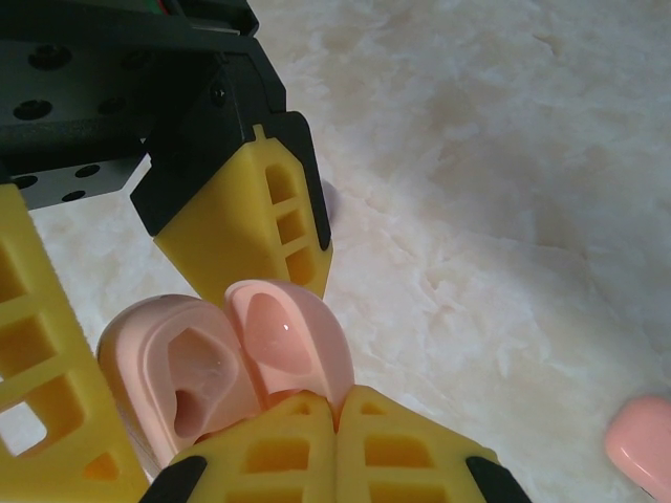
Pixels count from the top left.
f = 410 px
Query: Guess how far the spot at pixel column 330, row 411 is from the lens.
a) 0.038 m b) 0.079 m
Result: b
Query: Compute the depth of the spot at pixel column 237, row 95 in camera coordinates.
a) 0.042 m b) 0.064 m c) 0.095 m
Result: c
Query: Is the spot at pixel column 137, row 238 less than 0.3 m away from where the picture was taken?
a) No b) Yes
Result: a
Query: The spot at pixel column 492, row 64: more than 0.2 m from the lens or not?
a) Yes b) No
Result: a
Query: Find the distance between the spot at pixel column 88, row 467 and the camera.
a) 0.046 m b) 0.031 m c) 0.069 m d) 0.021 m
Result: c
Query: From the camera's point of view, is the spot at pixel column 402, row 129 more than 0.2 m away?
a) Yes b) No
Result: a
